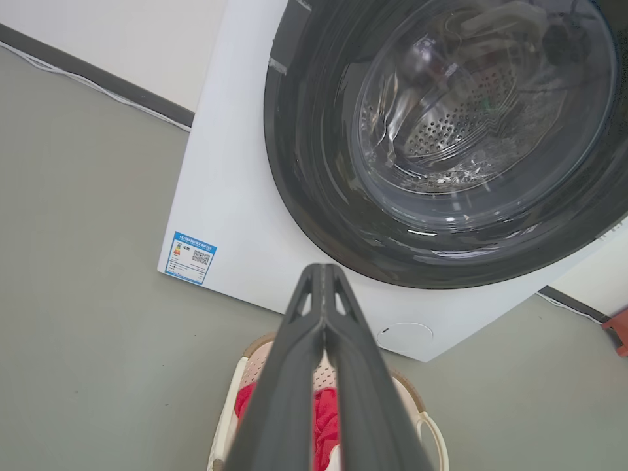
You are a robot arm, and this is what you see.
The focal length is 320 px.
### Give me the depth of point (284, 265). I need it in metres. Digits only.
0.540

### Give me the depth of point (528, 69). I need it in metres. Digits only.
0.367

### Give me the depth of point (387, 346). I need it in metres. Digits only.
0.664

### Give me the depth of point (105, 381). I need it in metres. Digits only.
0.439

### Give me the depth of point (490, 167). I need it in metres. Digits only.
0.456

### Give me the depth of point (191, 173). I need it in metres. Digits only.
0.436

